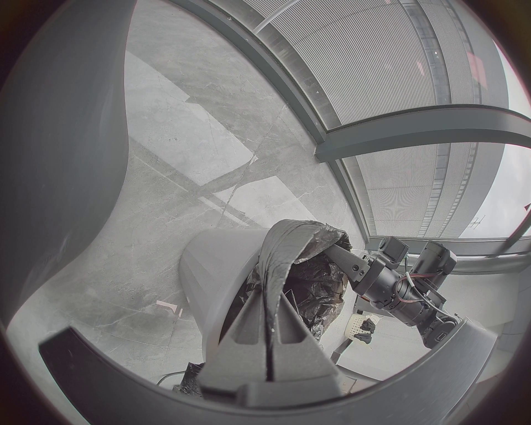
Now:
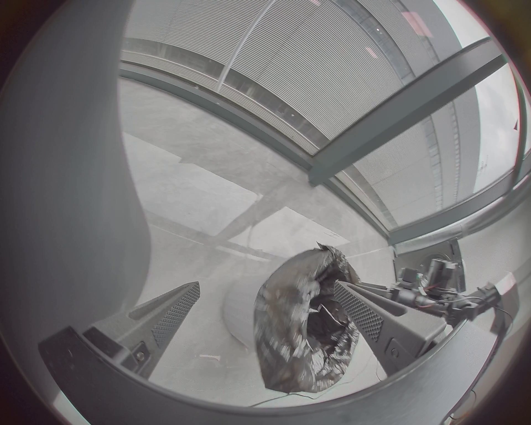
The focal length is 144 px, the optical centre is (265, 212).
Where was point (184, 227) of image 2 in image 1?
[164, 152]
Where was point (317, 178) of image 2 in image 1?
[324, 155]
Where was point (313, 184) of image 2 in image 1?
[318, 160]
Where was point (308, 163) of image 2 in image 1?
[321, 135]
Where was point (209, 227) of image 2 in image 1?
[193, 161]
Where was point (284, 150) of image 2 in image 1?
[300, 113]
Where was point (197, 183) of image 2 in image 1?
[195, 110]
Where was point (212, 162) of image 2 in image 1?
[219, 94]
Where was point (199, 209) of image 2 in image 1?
[188, 138]
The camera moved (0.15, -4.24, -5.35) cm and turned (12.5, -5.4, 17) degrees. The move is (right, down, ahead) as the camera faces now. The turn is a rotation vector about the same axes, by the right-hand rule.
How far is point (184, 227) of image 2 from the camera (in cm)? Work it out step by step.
Match in image 1: (164, 152)
Lens distortion: too large to triangulate
Estimated depth: about 34.3 cm
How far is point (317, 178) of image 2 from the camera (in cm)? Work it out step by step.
Match in image 1: (324, 155)
Lens distortion: too large to triangulate
Estimated depth: about 71.1 cm
